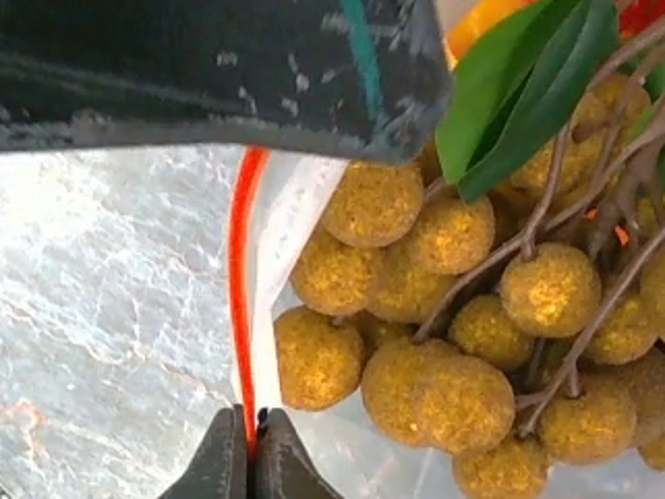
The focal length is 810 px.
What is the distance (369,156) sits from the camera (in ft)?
0.305

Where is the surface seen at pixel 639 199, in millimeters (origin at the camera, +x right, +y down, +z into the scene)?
(64, -10, 176)

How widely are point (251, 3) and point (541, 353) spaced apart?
0.127 m

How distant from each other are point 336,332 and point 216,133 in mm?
113

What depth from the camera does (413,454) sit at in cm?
35.3

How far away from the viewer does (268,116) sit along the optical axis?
0.268 feet

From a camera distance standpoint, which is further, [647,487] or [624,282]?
[647,487]

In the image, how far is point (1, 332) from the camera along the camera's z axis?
1.178 ft

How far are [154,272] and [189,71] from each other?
28.7 cm

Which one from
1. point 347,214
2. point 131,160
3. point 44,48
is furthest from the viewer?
point 131,160

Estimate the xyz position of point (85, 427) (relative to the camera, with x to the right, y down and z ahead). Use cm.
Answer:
(-11.4, 8.2, 36.2)

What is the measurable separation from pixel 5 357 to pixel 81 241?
0.067m

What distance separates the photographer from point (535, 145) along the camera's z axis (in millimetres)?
160

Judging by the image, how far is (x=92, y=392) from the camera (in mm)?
360

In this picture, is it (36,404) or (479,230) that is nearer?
(479,230)

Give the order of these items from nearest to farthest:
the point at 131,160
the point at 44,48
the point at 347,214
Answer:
the point at 44,48 < the point at 347,214 < the point at 131,160

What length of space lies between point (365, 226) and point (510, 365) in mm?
47

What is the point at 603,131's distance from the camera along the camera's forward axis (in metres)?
0.171

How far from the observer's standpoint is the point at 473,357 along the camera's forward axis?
0.179m

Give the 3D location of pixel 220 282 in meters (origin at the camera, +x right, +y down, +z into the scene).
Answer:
(-0.049, 0.015, 0.352)

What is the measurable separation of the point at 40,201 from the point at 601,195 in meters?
0.256

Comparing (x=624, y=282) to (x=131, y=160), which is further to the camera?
(x=131, y=160)

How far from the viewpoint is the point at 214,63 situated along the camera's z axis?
0.074 m
